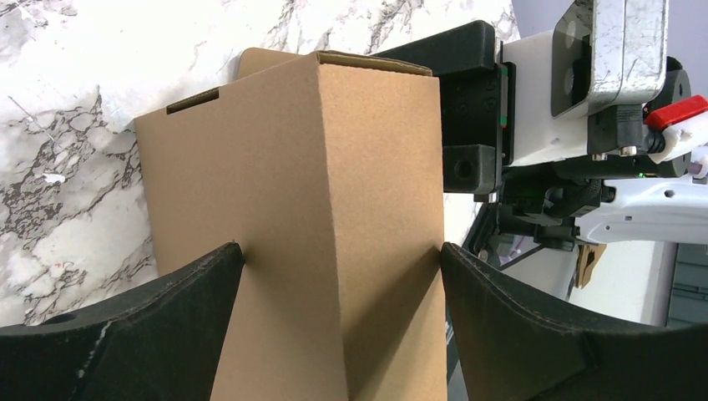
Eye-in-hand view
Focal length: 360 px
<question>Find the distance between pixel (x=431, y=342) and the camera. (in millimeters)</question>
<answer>148</answer>
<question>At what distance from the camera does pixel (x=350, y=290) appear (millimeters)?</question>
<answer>117</answer>
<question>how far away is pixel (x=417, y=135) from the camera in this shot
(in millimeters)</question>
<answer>133</answer>
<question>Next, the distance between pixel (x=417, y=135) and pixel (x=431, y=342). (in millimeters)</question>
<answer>83</answer>
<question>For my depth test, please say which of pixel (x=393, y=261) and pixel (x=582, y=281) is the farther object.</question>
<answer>pixel (x=582, y=281)</answer>
